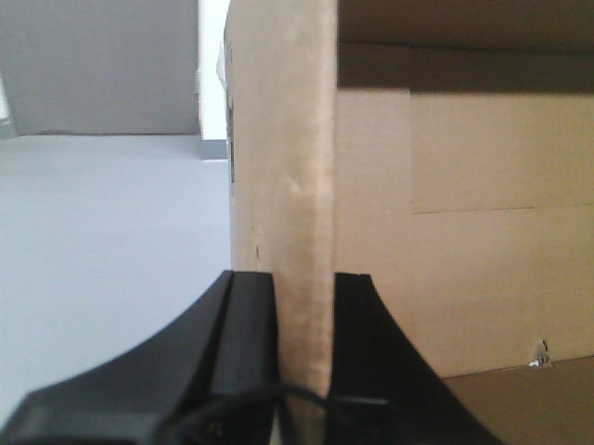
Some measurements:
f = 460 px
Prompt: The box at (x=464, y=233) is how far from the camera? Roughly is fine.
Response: 37 cm

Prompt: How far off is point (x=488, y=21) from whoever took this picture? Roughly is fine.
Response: 31 cm

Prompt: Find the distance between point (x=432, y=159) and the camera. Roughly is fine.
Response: 36 cm

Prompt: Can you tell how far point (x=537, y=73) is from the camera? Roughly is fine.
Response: 38 cm

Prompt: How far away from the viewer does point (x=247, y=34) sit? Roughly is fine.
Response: 17 cm

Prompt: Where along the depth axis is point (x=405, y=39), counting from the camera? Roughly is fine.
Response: 34 cm

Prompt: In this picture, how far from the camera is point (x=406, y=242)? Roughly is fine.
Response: 35 cm

